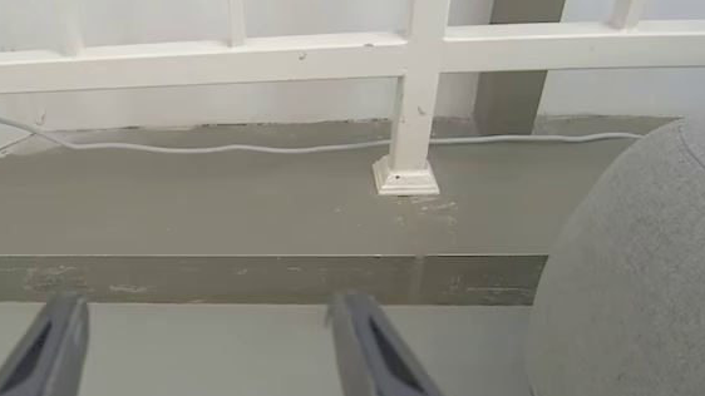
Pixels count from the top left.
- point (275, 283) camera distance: 69.2 cm
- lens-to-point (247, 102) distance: 95.5 cm
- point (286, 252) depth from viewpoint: 68.0 cm
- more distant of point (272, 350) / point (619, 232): point (272, 350)
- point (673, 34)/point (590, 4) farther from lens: point (590, 4)
